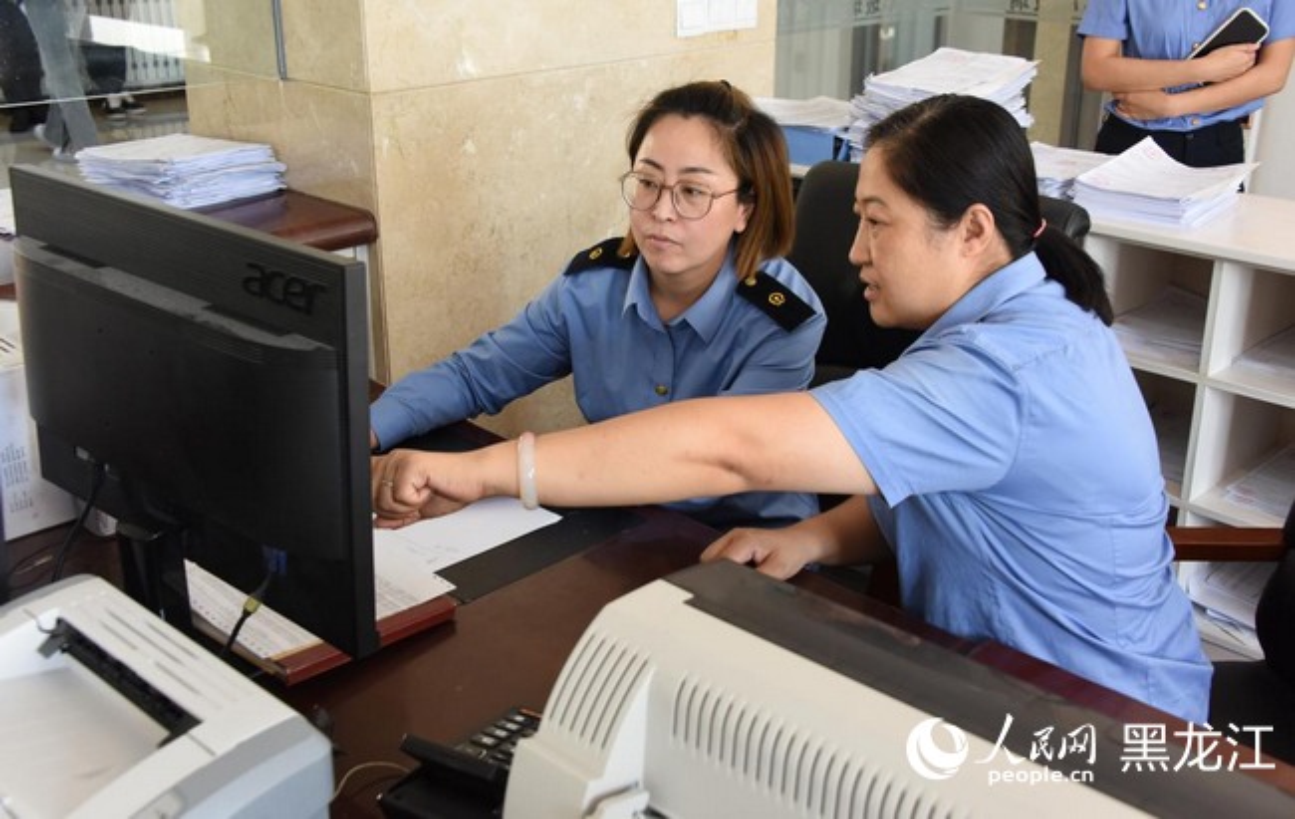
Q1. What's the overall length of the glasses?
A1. 0.14 metres

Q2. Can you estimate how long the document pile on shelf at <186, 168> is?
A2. 0.30 metres

